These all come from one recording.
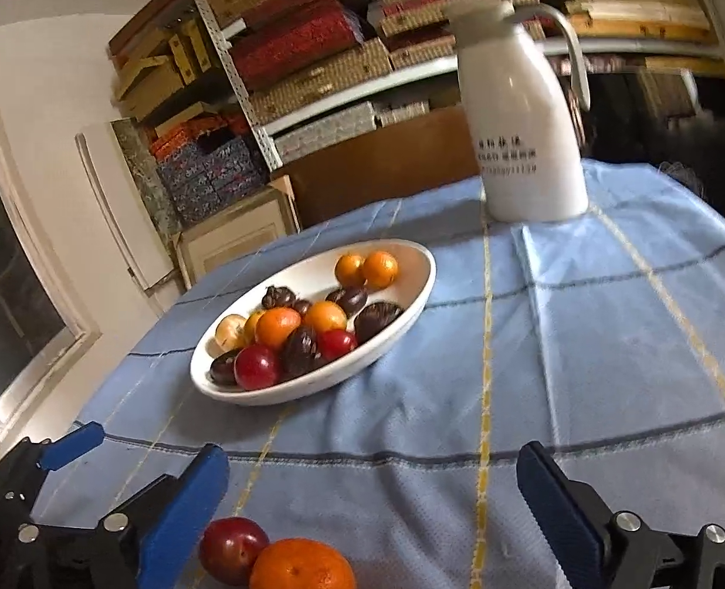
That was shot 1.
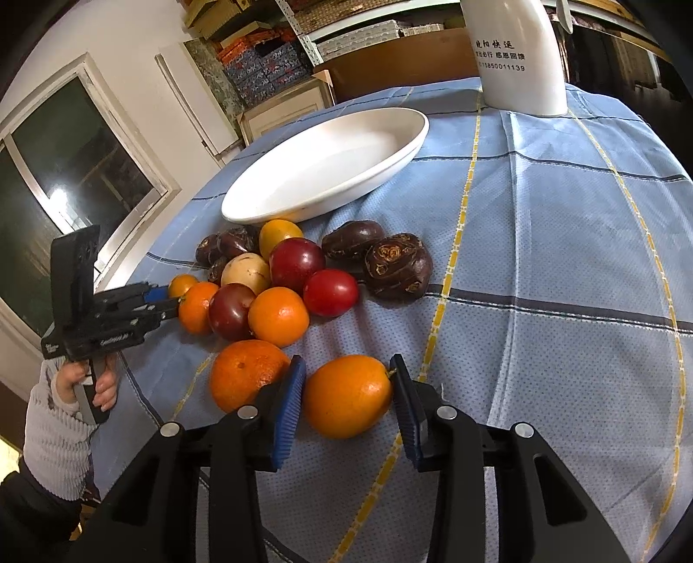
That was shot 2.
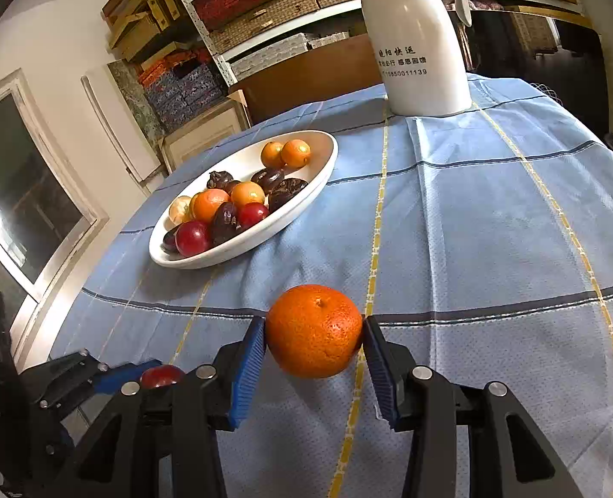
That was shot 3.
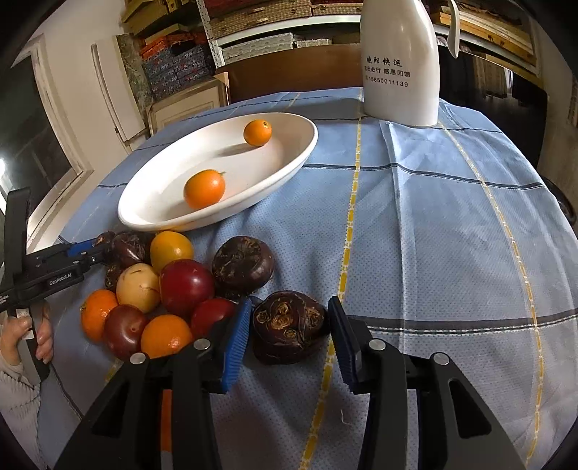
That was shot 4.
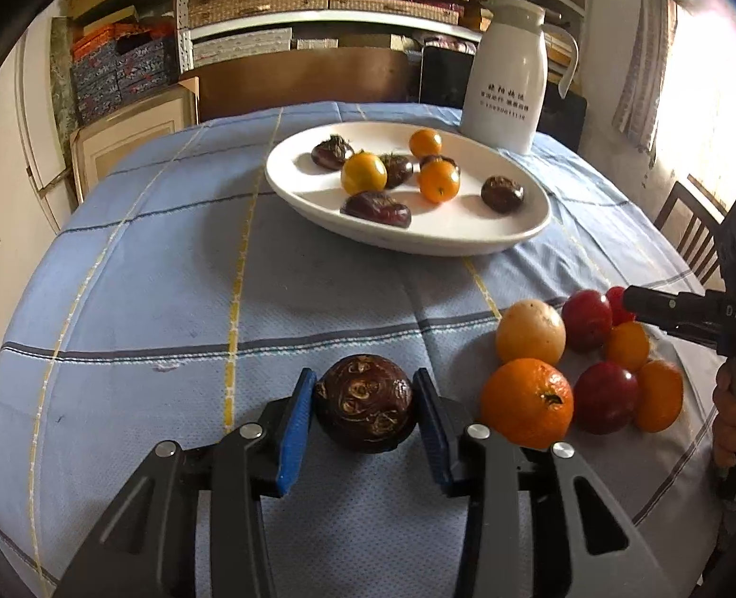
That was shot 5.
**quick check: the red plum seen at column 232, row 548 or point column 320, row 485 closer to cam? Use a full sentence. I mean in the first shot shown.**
Of the two, the red plum seen at column 232, row 548 and point column 320, row 485, the one nearest the camera is the red plum seen at column 232, row 548.

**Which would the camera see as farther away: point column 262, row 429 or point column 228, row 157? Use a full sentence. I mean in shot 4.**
Ranking point column 262, row 429 and point column 228, row 157 by depth, the farther comes out as point column 228, row 157.

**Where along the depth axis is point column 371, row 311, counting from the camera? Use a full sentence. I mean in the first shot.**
Seen from the camera, point column 371, row 311 lies at a depth of 285 millimetres.

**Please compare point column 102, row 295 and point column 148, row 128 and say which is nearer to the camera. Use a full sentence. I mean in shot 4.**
Comparing point column 102, row 295 and point column 148, row 128, the smaller distance from the camera belongs to point column 102, row 295.

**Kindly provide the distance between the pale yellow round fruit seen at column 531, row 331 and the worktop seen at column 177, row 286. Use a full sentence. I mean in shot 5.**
The segment joining the pale yellow round fruit seen at column 531, row 331 and the worktop seen at column 177, row 286 has a length of 215 millimetres.

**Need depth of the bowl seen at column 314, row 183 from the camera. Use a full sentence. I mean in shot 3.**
The camera sees the bowl seen at column 314, row 183 at a depth of 217 millimetres.

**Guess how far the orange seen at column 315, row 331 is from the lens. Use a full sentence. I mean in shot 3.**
Along the camera's viewing axis, the orange seen at column 315, row 331 is 104 millimetres out.

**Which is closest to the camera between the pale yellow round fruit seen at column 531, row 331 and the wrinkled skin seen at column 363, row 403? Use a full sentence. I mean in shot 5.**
Of the pale yellow round fruit seen at column 531, row 331 and the wrinkled skin seen at column 363, row 403, nearest the camera position is the wrinkled skin.

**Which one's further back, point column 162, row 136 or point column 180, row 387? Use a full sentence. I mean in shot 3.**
Ranking point column 162, row 136 and point column 180, row 387 by depth, the farther comes out as point column 162, row 136.

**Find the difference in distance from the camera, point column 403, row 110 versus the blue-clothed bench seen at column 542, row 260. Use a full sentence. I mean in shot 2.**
Point column 403, row 110 is farther from the camera than the blue-clothed bench seen at column 542, row 260 by 144 millimetres.

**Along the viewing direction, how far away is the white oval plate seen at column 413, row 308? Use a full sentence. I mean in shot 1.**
In camera coordinates, the white oval plate seen at column 413, row 308 has a depth of 258 millimetres.

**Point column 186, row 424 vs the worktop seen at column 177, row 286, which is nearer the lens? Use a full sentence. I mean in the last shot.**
Of the worktop seen at column 177, row 286 and point column 186, row 424, the one nearer the lens is point column 186, row 424.

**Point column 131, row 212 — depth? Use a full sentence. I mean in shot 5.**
The z-distance from the camera to point column 131, row 212 is 228 millimetres.

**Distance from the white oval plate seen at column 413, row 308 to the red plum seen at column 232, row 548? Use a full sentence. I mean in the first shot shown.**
The Euclidean distance from the red plum seen at column 232, row 548 to the white oval plate seen at column 413, row 308 measures 195 millimetres.

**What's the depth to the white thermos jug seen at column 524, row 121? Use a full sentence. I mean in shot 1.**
The range from the camera to the white thermos jug seen at column 524, row 121 is 347 millimetres.

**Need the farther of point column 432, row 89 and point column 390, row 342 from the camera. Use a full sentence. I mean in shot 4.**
Between point column 390, row 342 and point column 432, row 89, the one that lies farther from the camera is point column 432, row 89.

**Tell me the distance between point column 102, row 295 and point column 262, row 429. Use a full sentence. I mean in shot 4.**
A straight line from point column 102, row 295 to point column 262, row 429 would be 155 millimetres long.

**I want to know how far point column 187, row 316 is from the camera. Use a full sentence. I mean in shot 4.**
The distance from the camera to point column 187, row 316 is 122 millimetres.

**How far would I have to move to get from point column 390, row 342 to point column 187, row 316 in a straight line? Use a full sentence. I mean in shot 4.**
The estimated distance from point column 187, row 316 to point column 390, row 342 is 121 millimetres.

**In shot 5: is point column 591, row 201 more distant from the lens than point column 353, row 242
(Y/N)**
Y.

